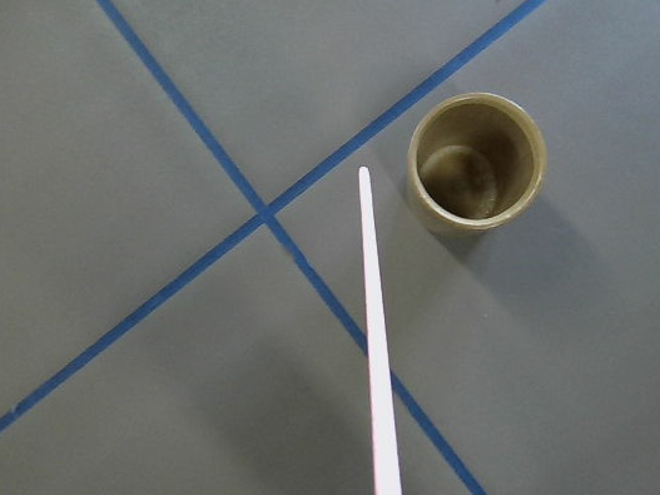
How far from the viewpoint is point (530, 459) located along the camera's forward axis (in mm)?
467

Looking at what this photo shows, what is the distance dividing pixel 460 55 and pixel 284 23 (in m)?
0.150

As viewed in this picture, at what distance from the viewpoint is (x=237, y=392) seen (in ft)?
1.621

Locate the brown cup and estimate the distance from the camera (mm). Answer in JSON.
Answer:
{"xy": [476, 162], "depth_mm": 472}

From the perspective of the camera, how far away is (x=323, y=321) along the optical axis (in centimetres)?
48.8

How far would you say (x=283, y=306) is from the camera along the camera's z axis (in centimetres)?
49.2

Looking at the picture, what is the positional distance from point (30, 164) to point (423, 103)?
0.348 metres

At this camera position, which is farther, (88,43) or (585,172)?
(88,43)

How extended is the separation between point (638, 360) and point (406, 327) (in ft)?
0.613

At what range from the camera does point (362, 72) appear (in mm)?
489

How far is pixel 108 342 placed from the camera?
507 mm

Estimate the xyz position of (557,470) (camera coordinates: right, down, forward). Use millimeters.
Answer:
(186, 182, 465)

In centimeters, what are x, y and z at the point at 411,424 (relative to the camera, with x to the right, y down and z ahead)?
(6.8, 14.7, 47.8)

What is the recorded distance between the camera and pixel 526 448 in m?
0.468

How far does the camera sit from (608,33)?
0.468 meters

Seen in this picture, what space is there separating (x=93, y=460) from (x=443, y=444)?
11.99 inches

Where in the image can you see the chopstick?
(375, 364)

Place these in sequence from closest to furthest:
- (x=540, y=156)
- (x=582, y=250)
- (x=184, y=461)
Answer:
(x=540, y=156)
(x=582, y=250)
(x=184, y=461)

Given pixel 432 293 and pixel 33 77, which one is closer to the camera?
pixel 432 293
